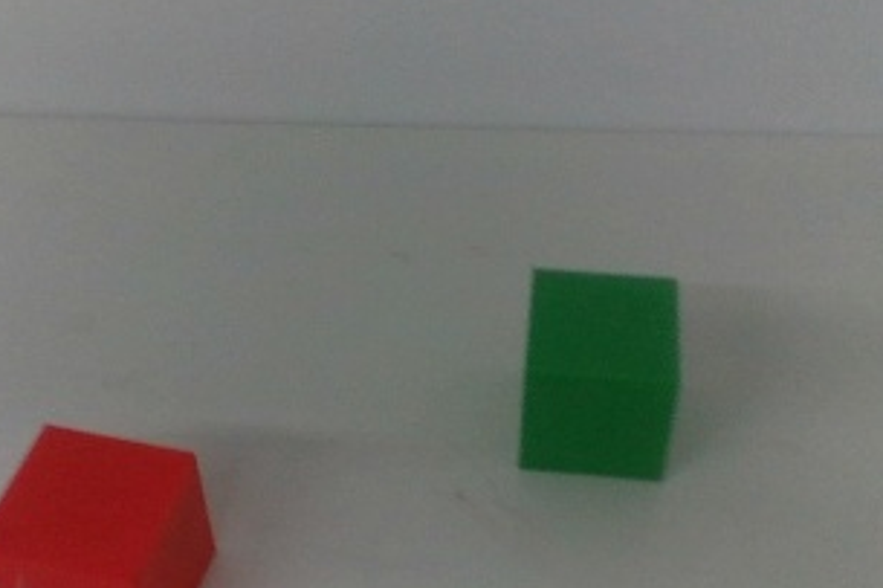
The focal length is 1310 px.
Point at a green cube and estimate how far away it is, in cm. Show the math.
Position in the image: (600, 386)
Edge pixels: (594, 472), (609, 275)
Apparent size = √((609 − 594)² + (472 − 275)²) = 198 px
Real size ≈ 6.8 cm
Distance = focal length × real size ÷ apparent size = 1310 × 6.8 ÷ 198 = 45.0 cm
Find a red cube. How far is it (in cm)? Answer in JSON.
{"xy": [94, 548], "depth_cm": 38.5}
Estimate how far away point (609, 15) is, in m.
0.567
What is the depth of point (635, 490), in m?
0.457
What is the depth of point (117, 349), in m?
0.515
